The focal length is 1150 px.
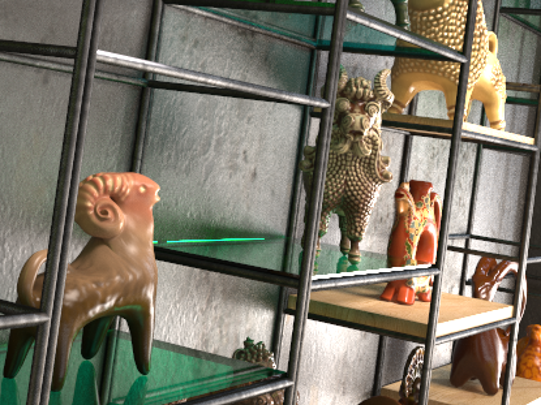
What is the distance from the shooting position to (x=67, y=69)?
1.35 m

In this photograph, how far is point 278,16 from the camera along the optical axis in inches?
62.1

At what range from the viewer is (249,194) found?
6.00 feet

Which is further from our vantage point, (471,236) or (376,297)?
(471,236)

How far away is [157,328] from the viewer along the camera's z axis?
1640mm

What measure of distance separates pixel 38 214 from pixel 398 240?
2.83 feet

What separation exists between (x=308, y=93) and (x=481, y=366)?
849 mm

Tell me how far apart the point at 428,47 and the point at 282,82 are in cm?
29

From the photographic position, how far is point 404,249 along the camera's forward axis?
81.1 inches

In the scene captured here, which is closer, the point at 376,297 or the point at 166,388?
the point at 166,388

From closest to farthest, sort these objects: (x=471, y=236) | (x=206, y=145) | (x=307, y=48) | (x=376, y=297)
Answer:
(x=206, y=145), (x=307, y=48), (x=376, y=297), (x=471, y=236)

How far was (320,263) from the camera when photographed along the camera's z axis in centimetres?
160

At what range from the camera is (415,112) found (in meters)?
2.41

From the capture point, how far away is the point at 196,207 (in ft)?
5.53

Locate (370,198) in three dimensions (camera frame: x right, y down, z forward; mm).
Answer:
(140, -7, 1627)

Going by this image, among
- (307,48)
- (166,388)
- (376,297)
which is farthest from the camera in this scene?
(376,297)

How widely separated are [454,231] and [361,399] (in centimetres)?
57

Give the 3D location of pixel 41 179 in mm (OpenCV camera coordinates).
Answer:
(-271, -28, 1356)

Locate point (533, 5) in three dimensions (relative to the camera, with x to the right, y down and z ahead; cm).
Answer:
(71, -54, 313)

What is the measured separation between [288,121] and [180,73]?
0.84m

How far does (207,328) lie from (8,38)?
658mm

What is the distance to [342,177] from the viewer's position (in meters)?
1.61
